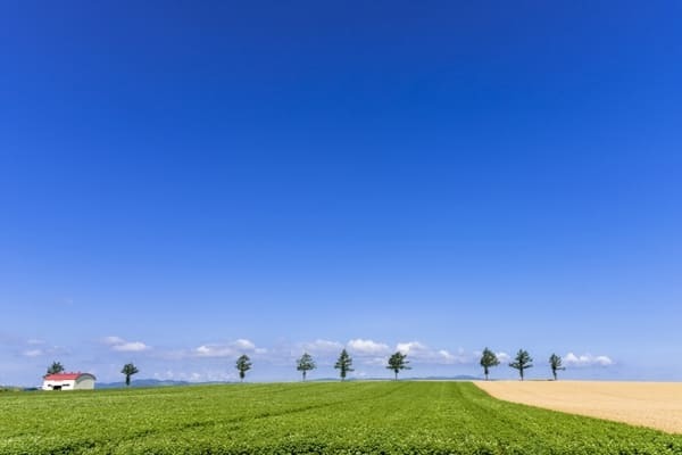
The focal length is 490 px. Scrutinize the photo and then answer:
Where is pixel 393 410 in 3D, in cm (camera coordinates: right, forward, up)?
(528, 4878, -1823)

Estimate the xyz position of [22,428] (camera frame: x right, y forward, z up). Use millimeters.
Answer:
(-22364, 34250, -14072)

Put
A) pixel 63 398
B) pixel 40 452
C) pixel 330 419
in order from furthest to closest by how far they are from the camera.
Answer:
pixel 63 398 > pixel 330 419 > pixel 40 452

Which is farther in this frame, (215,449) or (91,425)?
(91,425)

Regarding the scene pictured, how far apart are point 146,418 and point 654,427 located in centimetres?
4036

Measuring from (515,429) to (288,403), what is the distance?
99.3 feet

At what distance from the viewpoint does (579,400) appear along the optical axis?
7025 centimetres

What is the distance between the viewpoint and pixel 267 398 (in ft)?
217

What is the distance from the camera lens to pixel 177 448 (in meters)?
27.2

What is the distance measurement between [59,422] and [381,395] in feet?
158

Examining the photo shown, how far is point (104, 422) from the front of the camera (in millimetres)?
37312

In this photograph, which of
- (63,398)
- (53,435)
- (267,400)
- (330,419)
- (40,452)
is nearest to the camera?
(40,452)

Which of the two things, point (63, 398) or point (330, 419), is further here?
point (63, 398)

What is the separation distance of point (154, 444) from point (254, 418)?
15295mm

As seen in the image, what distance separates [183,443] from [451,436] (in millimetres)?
16404

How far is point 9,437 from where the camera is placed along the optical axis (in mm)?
30078

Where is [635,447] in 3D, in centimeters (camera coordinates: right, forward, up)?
(1647, 2727, -1228)

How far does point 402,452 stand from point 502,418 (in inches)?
733

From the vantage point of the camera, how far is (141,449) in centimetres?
2667

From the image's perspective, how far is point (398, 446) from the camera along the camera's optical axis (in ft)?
90.1

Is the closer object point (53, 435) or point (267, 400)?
point (53, 435)

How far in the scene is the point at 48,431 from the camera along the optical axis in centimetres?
3269

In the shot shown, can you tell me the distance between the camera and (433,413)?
45.1 metres
